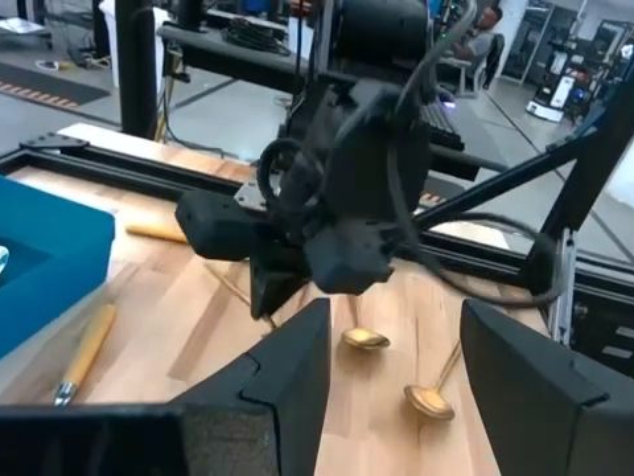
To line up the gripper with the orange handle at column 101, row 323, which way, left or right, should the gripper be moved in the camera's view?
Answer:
Left
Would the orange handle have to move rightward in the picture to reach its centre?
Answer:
Yes
